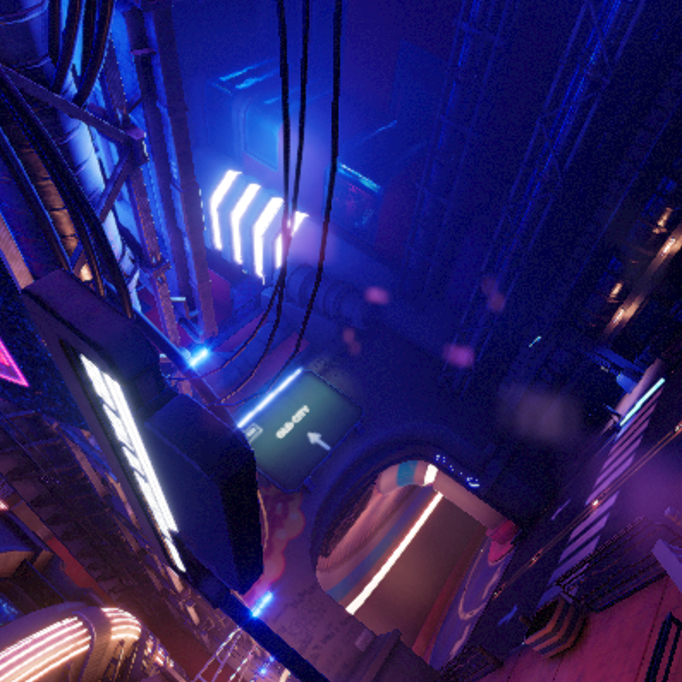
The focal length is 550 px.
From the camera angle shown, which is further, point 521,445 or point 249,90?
point 249,90

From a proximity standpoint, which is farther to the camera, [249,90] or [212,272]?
[212,272]

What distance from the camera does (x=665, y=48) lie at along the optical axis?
2143 centimetres

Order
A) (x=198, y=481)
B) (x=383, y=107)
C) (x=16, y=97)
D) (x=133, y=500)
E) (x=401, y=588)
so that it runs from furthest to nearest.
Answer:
(x=401, y=588)
(x=383, y=107)
(x=133, y=500)
(x=16, y=97)
(x=198, y=481)

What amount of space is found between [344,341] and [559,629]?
1135 inches

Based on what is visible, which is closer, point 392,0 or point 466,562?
point 392,0

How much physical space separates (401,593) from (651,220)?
52.2 meters

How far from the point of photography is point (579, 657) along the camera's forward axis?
527 inches

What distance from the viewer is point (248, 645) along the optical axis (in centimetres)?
2826

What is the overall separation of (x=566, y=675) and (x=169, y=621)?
24.6m

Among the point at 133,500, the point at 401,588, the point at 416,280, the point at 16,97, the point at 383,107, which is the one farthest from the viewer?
the point at 401,588

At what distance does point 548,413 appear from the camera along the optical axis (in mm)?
35838

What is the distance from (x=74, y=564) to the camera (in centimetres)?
3359

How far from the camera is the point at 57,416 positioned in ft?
36.3

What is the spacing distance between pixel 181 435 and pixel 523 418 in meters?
37.4

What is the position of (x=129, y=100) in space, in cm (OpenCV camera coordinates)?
(-302, -353, 840)

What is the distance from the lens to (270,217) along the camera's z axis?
4750 cm

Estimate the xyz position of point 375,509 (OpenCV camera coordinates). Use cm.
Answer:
(409, 1809, 6001)

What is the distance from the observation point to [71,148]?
7539 mm

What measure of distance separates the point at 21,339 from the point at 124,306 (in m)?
3.49

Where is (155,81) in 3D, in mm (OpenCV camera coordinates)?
(-2474, -3557, 7790)

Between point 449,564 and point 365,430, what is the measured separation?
138 ft

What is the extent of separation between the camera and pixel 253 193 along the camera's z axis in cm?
4825
